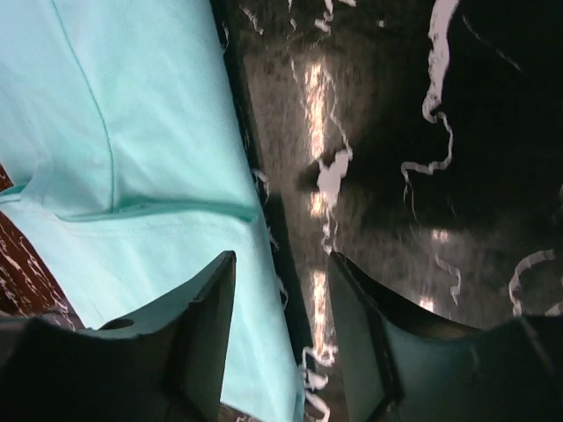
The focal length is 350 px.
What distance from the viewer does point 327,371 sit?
22.5 centimetres

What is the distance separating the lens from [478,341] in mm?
41

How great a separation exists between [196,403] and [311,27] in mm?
125

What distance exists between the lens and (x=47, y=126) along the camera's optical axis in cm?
21.5

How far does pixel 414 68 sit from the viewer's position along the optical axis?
11.5cm

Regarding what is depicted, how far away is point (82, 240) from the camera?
23.8 centimetres

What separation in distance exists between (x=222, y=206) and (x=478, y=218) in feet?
0.380

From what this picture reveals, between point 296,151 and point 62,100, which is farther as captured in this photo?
point 62,100

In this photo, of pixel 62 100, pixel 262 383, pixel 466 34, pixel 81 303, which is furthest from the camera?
pixel 81 303

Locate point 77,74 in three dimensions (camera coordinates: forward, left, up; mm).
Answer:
(177, 108, 73)

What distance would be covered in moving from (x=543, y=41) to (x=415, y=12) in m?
0.037

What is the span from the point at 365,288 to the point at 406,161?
58 mm

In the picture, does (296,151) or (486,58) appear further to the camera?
(296,151)

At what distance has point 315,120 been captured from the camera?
0.463ft

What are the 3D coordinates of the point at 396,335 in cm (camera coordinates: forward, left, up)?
(6.4, -2.1, -2.3)

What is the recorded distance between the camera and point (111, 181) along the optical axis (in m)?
0.206

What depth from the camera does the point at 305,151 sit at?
150 millimetres
